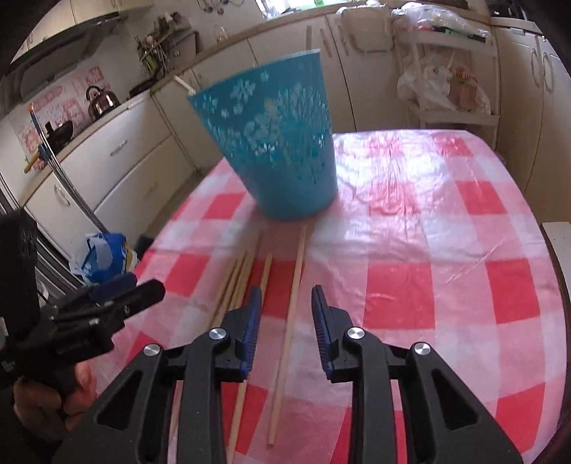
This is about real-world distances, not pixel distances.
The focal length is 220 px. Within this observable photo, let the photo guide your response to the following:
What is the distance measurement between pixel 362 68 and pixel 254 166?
2.855ft

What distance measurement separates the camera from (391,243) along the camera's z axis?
17.7 cm

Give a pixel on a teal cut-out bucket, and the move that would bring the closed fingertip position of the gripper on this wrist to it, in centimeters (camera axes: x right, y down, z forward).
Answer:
(282, 143), offset (-0.5, -11.4, 3.7)

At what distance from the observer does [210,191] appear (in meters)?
0.341

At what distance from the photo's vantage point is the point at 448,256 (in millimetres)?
148

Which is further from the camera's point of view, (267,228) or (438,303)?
(267,228)

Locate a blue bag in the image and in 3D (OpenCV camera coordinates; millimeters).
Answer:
(104, 257), at (-630, 63, 558)

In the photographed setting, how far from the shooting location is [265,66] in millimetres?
115

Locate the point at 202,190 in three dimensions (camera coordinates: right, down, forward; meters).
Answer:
(-0.144, -0.083, 0.351)

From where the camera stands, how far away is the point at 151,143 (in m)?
1.066

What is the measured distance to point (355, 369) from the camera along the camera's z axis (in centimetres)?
6.5

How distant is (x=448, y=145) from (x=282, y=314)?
0.319 meters

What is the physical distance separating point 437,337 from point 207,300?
0.200m

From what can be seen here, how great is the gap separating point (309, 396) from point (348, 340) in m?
0.078

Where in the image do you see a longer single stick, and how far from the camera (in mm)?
(294,286), 181 mm

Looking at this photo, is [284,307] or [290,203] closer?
[284,307]

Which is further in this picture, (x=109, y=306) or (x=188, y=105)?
(x=188, y=105)

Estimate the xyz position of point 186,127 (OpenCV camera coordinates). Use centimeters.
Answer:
(-63.7, -70.5, 116.0)

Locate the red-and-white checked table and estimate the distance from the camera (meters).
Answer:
(428,250), 0.159 meters

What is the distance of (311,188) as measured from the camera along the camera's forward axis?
0.685 ft

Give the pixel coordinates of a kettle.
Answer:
(102, 100)

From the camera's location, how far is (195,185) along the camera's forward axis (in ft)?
4.641
